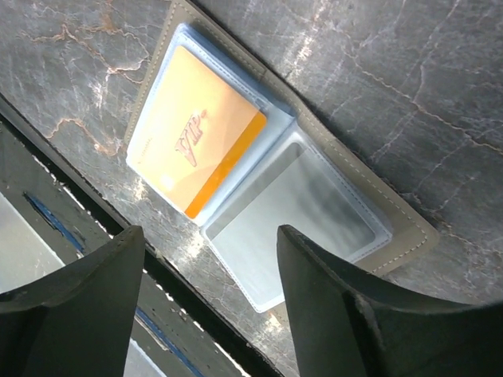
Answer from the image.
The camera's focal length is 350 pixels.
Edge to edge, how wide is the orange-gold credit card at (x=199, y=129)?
5.5 centimeters
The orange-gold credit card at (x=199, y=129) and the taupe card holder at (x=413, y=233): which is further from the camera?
the orange-gold credit card
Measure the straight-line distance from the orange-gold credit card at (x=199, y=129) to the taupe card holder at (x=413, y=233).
10.8 centimeters
